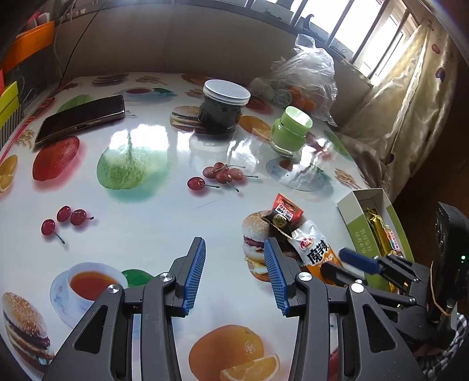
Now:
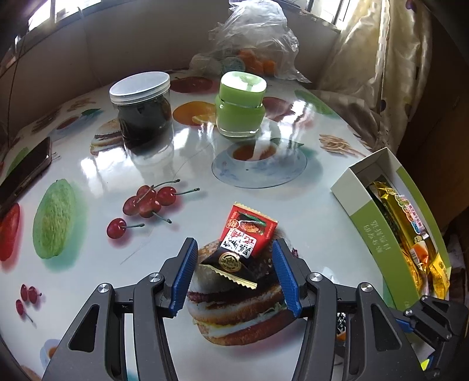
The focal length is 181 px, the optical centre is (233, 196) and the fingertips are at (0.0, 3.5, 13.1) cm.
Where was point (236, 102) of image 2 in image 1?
[291, 128]
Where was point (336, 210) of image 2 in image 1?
[338, 218]
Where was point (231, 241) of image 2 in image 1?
[281, 210]
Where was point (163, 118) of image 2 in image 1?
[234, 122]
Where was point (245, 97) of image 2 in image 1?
[297, 127]
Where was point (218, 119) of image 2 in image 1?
[273, 136]
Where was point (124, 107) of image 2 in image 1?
[213, 102]
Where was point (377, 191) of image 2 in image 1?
[369, 215]
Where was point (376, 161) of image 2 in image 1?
[373, 198]
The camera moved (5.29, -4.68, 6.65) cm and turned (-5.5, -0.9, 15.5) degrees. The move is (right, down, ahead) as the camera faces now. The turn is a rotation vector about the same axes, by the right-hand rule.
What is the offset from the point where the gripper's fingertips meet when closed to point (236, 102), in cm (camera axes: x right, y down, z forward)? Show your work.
Same point in image 1: (291, 128)
Lens distortion: too large to triangulate
Depth by eye ≈ 15.9 cm
Right of the camera ≈ 0.4 cm
Down from the camera ≈ -9.3 cm
Offset = (right, down, depth) - fingertips = (0.4, -9.3, 15.9) - (0.0, 3.5, 13.1) = (0.4, -12.8, 2.8) cm
Between the fingers? no
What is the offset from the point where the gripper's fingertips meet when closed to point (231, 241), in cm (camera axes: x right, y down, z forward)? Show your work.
Same point in image 1: (281, 210)
Lens distortion: small
Without the rotation = (281, 210) rotated by (5.5, 0.9, -15.5) degrees = (284, 179)
Shift in y = 179 - 241 = -62 px
Pixels from centre = 179 - 196 = -17 px
Depth = (focal length * move down - pixels from centre * move ahead) / shift = (181 * (-4.68) - (-17) * 6.65) / (-62) = (-847.08 - (-113.05)) / (-62) = -734.03 / (-62) = 11.8 cm
Right of the camera = (x - centre x) * depth / focal length = (231 - 233) * 11.8 / 181 = -0.1 cm
Down from the camera = (y - centre y) * depth / focal length = (241 - 196) * 11.8 / 181 = 2.9 cm
Offset = (right, down, depth) - fingertips = (-0.1, 2.9, 11.8) - (0.0, 3.5, 13.1) = (-0.1, -0.6, -1.3) cm
Between the fingers? yes
